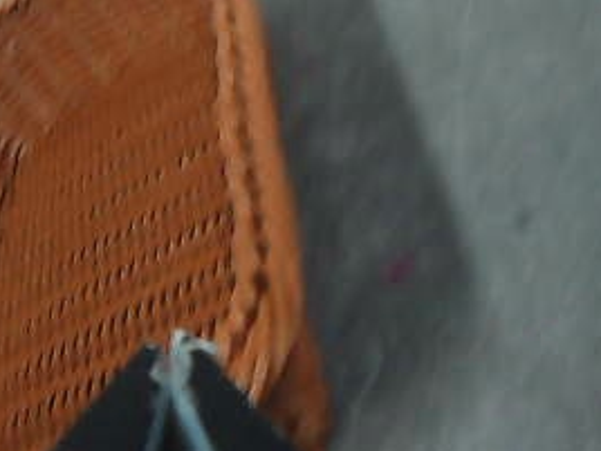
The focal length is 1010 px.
Checking point (267,191) against the reddish-brown wicker basket @ (50,245), the one with less depth is point (267,191).
By my estimate, point (176,28) is 42.6 cm from the camera.
The depth at point (205,41) is 41.2 cm.
